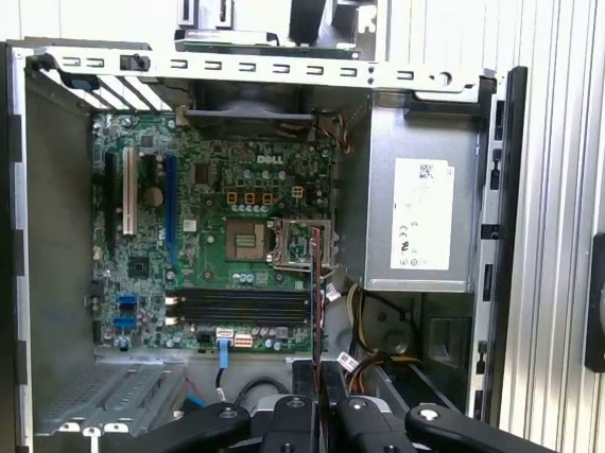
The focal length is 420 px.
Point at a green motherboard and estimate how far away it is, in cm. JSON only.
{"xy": [204, 222], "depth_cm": 43.6}
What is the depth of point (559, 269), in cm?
46.4
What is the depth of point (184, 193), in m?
0.433
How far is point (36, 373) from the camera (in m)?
0.305
